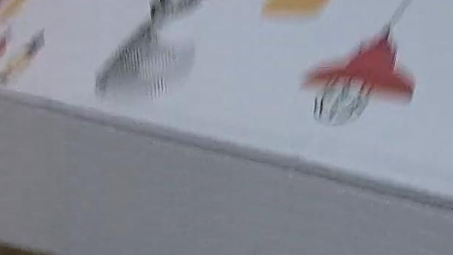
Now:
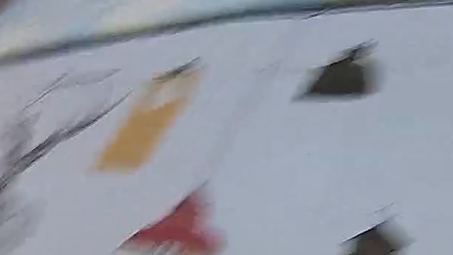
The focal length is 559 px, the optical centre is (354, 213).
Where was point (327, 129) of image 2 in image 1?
out of view
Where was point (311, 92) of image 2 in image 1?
out of view
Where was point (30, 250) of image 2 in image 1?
[185, 89]
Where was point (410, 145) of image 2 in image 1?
out of view
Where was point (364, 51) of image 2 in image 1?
out of view
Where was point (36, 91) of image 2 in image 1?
out of view
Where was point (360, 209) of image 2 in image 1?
out of view
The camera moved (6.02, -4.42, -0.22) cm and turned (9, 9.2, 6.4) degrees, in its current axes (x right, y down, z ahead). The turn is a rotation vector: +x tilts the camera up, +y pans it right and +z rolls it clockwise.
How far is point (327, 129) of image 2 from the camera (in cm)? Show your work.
Same point in image 1: out of view, so can't triangulate
Depth ≈ 38.0 cm
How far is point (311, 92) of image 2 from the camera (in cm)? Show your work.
Same point in image 1: out of view, so can't triangulate
Depth ≈ 41.3 cm
